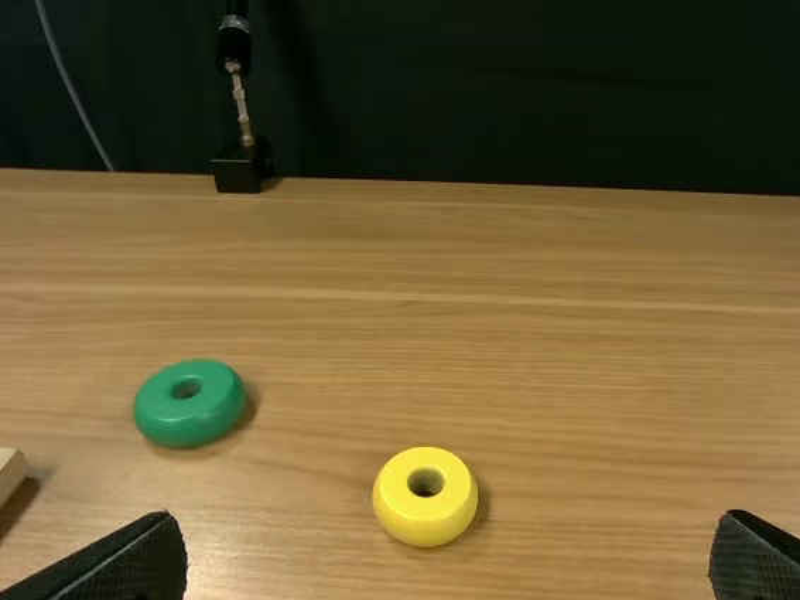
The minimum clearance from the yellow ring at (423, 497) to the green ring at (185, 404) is 0.094 m.
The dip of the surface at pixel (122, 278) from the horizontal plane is 0°.
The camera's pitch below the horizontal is 33°.
